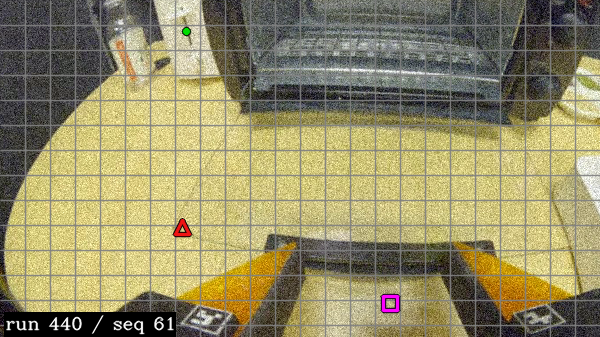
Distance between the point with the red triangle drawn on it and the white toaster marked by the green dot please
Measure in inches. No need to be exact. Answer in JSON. {"estimate_in": 11}
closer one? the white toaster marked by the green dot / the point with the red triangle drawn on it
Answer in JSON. {"estimate": "point with the red triangle drawn on it"}
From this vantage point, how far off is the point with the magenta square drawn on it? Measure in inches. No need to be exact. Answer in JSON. {"estimate_in": 6}
